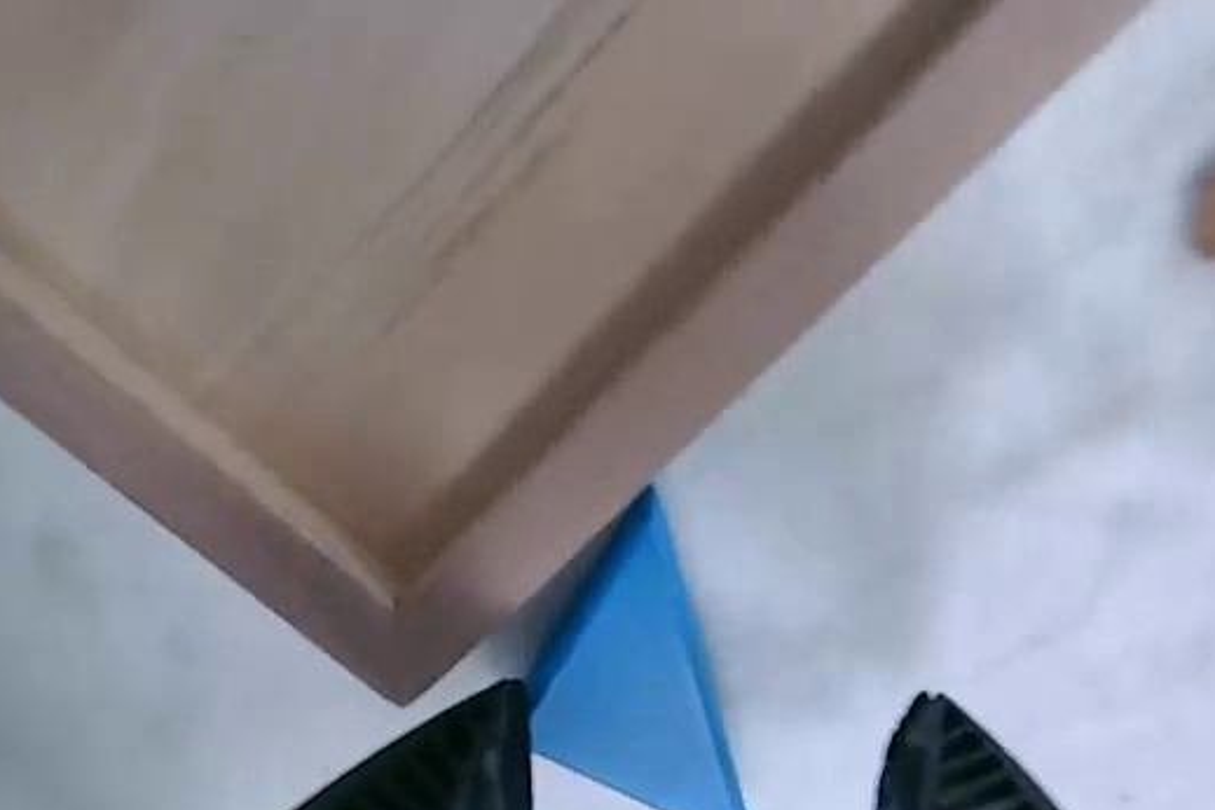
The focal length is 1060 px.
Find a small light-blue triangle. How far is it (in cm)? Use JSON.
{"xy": [637, 682], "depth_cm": 12.5}
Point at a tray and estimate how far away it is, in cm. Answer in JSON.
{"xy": [394, 305], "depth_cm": 11.4}
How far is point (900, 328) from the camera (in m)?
0.116
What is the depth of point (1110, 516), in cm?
12.6
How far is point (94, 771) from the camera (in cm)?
14.2
